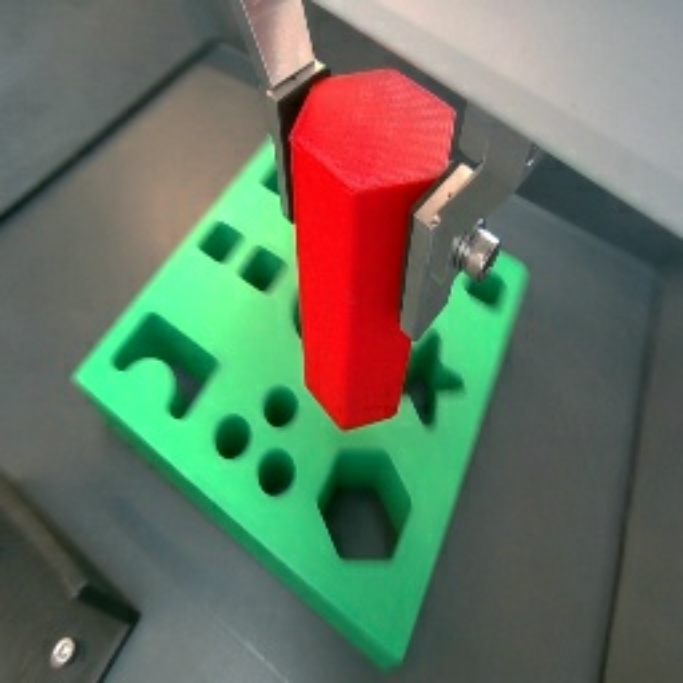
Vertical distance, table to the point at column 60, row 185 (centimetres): 0.0
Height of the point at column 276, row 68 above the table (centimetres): 20.6
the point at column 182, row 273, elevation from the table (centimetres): 5.0
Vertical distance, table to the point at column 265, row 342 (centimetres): 4.9
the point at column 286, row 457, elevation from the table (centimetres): 4.7
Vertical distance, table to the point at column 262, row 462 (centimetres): 4.6
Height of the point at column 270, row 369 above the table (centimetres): 5.0
